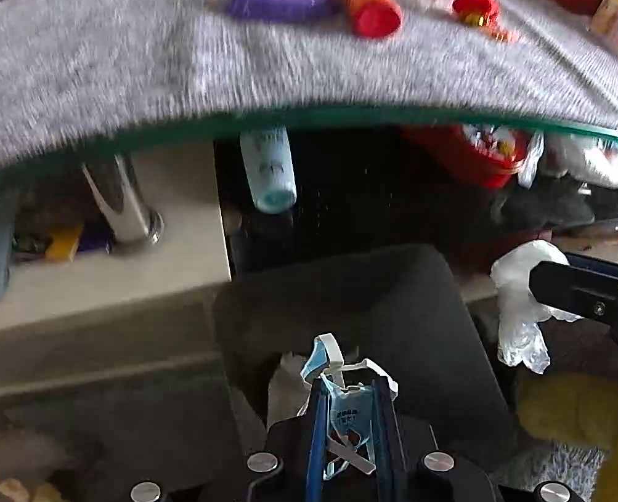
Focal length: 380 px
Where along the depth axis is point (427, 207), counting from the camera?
Approx. 365 mm.

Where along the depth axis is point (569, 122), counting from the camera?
Approx. 188 mm.

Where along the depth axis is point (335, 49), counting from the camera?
Approx. 183 mm.

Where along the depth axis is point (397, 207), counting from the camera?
Approx. 359 mm.

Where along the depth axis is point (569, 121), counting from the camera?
Approx. 188 mm.

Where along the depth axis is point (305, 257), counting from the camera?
Approx. 316 mm.

